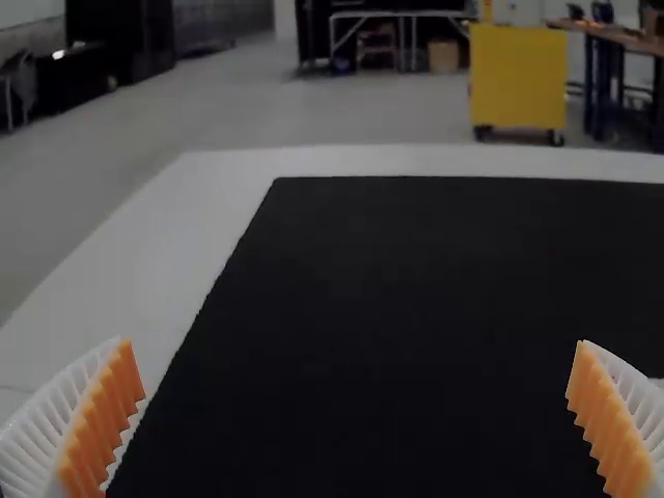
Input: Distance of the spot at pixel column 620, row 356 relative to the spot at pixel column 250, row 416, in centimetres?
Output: 30.9 cm
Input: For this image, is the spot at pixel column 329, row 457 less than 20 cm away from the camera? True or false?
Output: false
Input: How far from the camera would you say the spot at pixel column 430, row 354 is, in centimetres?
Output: 46.5 cm
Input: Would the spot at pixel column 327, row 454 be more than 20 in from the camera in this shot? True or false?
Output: false
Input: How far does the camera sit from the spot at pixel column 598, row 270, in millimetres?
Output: 583 mm
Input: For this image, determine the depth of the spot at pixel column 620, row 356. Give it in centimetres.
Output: 43.9 cm
